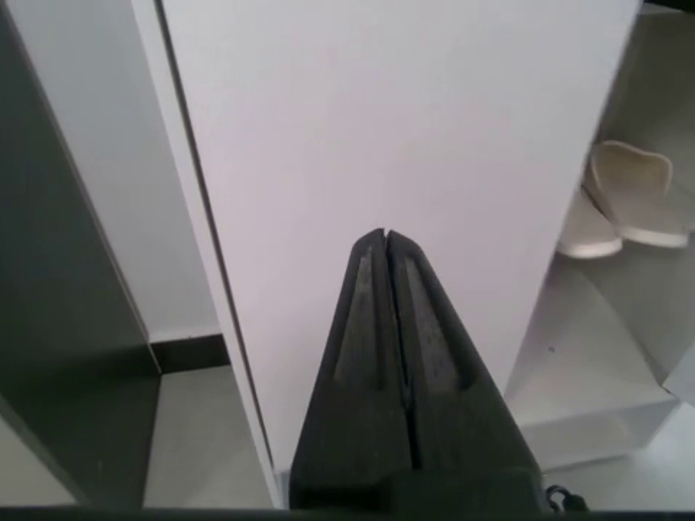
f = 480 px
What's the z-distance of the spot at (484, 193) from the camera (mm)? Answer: About 275mm.
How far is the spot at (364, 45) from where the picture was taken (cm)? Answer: About 21.2cm.
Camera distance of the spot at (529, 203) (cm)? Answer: About 28.5cm.
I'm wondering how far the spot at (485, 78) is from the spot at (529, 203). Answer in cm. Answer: About 8.7cm.
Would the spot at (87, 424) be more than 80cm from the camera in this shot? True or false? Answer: False.
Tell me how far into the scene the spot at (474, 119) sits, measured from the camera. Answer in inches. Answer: About 9.6in.
